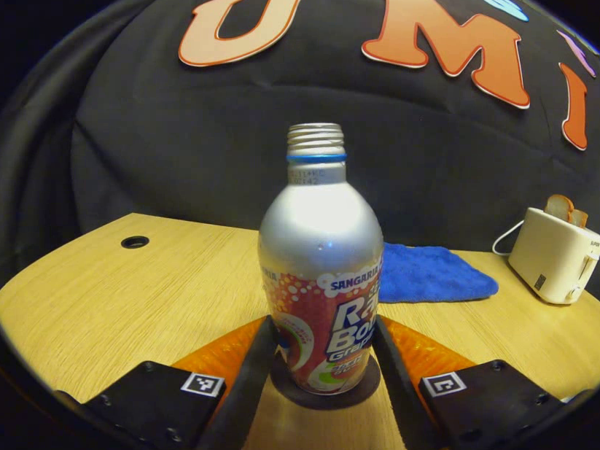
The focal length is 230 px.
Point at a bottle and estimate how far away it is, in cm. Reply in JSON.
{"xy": [321, 239], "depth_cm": 8.7}
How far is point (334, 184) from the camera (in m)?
0.096
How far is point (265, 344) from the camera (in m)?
0.110
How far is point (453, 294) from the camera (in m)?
0.272
